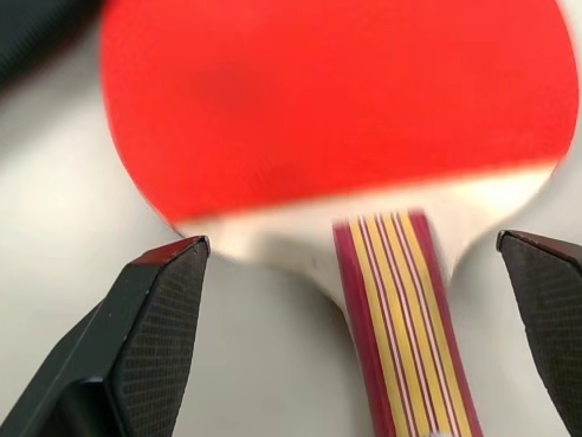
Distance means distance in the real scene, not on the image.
Question: Measure the straight-line distance from pixel <370, 345> to pixel <563, 150>. Write numbers in words.
Answer: ten centimetres

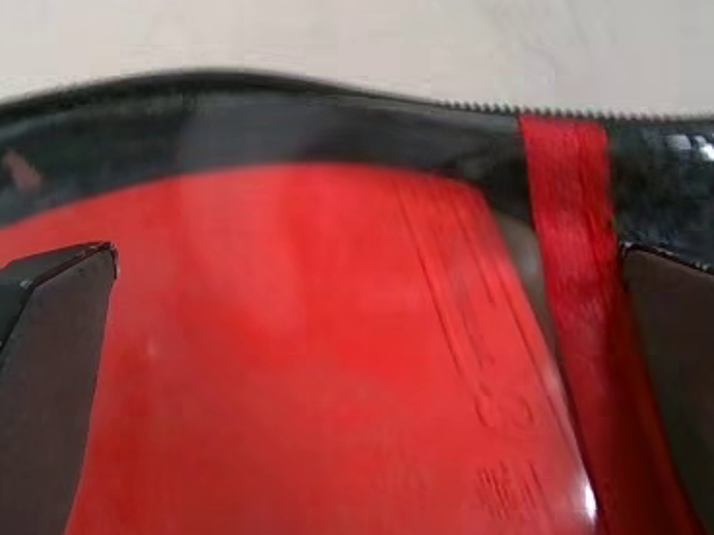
Question: Measure the straight-line distance from pixel <14, 171> to pixel <319, 464>. Write numbers in words.
Answer: seven centimetres

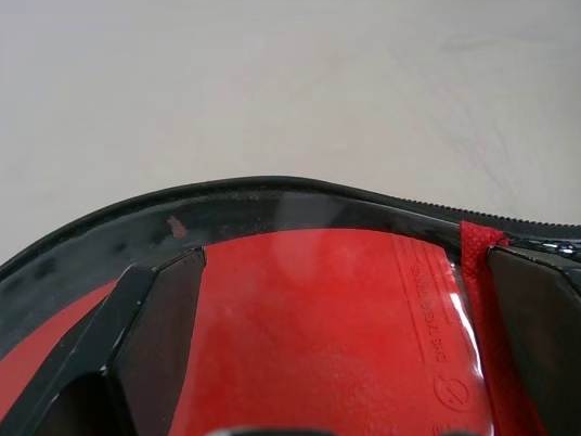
Question: Measure the straight-line distance from pixel <431, 149> to pixel <169, 294>. Write numbers in words.
Answer: fourteen centimetres

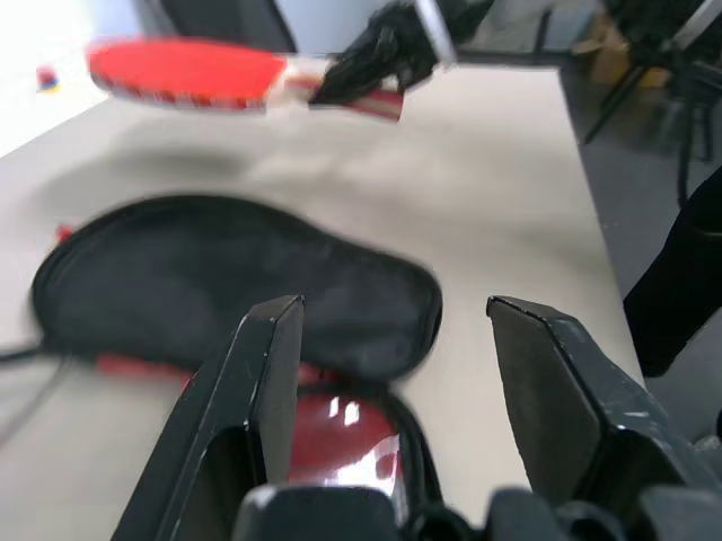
Question: Measure the straight-line distance from pixel <76, 265> to pixel <389, 61>. Write numbers in words.
Answer: twenty-eight centimetres

